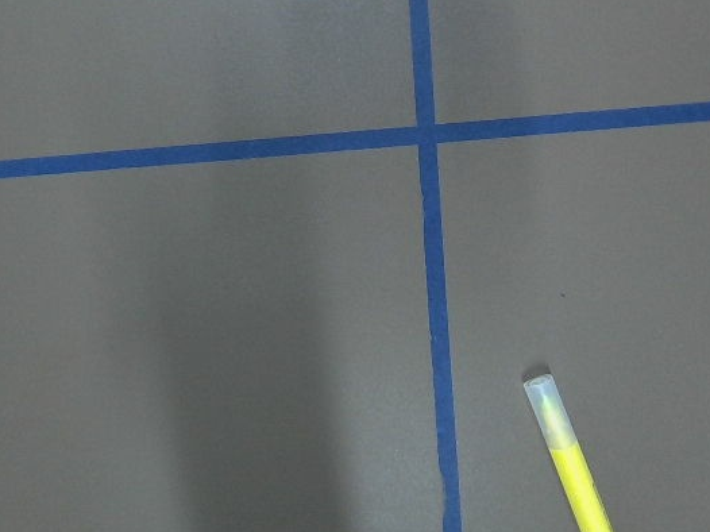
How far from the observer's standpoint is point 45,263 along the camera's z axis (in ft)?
1.137

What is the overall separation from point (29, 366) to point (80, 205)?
96 mm

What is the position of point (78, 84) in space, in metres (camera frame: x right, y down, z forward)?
(-0.154, -0.101, 0.340)

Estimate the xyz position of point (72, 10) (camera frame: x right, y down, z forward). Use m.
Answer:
(-0.158, -0.143, 0.338)

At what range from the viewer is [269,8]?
1.093ft

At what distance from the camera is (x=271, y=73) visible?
13.20 inches

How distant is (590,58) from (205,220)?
22.4cm

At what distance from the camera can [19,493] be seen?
354 millimetres

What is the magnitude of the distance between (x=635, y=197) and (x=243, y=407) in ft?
0.784

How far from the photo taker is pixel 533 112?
331mm

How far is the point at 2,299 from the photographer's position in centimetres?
34.9

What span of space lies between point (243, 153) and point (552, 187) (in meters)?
0.168

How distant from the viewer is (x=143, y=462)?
1.149 feet

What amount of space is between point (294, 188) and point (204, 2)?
114mm

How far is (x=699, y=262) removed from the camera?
1.087ft

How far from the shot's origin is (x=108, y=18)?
1.106ft

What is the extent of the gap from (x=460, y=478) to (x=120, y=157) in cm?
25.7

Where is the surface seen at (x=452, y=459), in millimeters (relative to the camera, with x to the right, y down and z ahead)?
(53, 105, 342)
